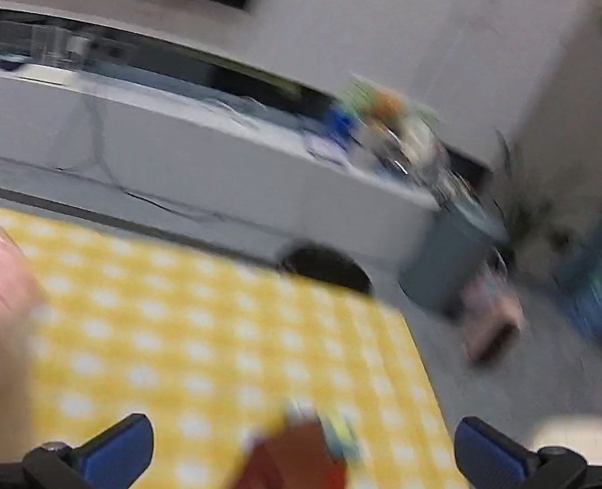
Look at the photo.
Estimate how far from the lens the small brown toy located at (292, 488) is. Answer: 41 cm
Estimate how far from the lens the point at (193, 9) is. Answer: 146 cm
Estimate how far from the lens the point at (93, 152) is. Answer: 143 cm
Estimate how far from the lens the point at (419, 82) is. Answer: 168 cm
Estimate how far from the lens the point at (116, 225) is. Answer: 135 cm
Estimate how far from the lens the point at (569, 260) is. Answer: 220 cm
